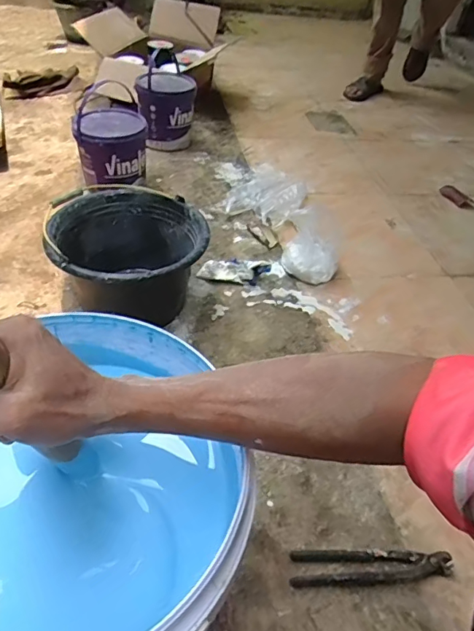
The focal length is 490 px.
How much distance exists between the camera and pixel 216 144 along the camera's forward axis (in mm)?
1625

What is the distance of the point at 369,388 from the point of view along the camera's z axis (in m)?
0.31

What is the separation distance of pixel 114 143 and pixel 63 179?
0.918 ft

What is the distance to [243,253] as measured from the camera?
3.952 ft

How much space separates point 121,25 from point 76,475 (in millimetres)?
1920

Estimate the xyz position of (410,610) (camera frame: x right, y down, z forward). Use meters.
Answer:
(0.230, 0.392, 0.644)

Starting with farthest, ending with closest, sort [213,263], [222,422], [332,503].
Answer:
[213,263], [332,503], [222,422]

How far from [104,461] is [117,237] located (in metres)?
0.69

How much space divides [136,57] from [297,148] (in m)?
0.67

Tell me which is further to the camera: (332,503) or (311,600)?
(332,503)

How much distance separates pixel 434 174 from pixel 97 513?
1617mm

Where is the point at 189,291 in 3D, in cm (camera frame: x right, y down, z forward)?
(-10.5, -5.2, 106.8)

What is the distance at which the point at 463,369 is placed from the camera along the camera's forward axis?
0.29m

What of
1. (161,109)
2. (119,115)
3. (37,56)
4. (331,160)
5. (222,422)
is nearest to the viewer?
(222,422)

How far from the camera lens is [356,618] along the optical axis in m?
0.63

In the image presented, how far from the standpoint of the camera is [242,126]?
1.75 m

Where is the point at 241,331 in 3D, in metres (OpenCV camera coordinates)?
(0.008, 0.034, 0.996)

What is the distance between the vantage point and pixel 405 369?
31.4 cm

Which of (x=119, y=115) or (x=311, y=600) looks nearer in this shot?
(x=311, y=600)

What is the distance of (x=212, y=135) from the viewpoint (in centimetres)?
171.0

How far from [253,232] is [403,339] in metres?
0.46

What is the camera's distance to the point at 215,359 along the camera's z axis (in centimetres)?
94.0
